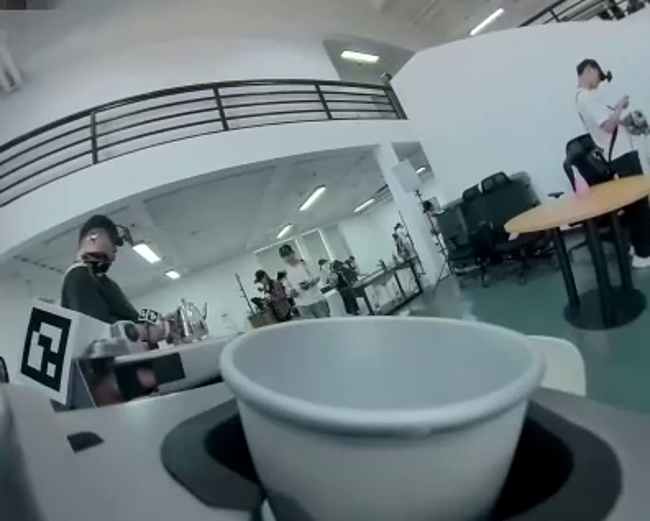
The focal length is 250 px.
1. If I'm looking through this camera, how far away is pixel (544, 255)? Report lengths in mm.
Pixel (544, 255) sits about 2049 millimetres away.
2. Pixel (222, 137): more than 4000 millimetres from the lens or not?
No
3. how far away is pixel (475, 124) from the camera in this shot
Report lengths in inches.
Its depth is about 108.8 inches.
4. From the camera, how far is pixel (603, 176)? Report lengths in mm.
It's 1120 millimetres away.
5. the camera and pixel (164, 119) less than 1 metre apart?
No
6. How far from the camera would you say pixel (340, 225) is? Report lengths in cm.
The camera is 580.6 centimetres from pixel (340, 225).
